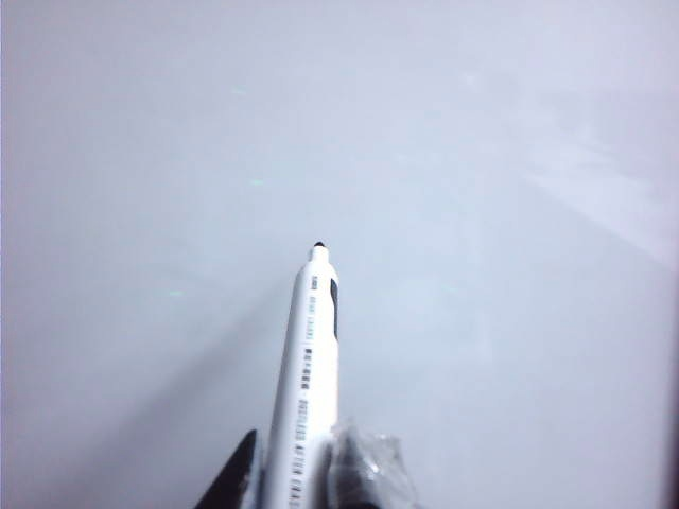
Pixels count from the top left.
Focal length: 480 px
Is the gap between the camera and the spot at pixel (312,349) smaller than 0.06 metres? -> Nope
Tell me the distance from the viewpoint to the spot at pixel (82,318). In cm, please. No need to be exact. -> Maybe 24 centimetres.
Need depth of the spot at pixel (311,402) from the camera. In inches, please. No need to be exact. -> The depth is 4 inches.
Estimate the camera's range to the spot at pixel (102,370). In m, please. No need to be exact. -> That's 0.24 metres.
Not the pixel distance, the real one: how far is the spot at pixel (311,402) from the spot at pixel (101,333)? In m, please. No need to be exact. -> I get 0.17 metres.
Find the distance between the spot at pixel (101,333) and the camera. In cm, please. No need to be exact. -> 24 centimetres from the camera.
